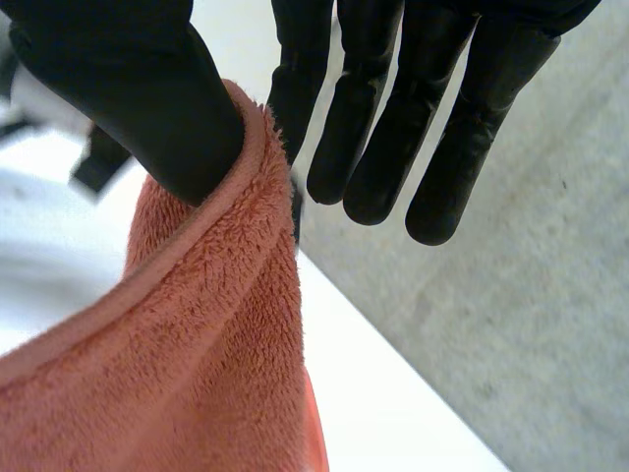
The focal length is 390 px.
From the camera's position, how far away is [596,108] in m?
0.63

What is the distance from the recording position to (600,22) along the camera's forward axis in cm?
64.1

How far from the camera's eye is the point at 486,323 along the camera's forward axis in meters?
0.69

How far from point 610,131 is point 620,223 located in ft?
0.49

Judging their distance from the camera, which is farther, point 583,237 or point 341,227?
point 341,227

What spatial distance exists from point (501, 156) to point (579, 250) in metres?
0.21

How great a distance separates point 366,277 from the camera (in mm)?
831

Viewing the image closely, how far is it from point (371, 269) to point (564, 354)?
369mm

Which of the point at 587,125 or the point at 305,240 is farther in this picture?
the point at 305,240

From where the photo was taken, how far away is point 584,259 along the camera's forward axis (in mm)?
619

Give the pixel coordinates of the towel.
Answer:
(178, 374)

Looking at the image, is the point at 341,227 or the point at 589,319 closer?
the point at 589,319

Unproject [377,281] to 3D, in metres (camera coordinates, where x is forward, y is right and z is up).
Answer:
(0.814, 0.140, -0.103)

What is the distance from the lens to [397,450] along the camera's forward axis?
19.82 inches

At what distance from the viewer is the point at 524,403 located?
642 mm

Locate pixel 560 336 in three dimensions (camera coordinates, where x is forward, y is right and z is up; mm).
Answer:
(625, 406, -169)

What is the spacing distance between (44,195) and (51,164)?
9.9 cm

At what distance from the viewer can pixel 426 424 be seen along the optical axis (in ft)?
1.97
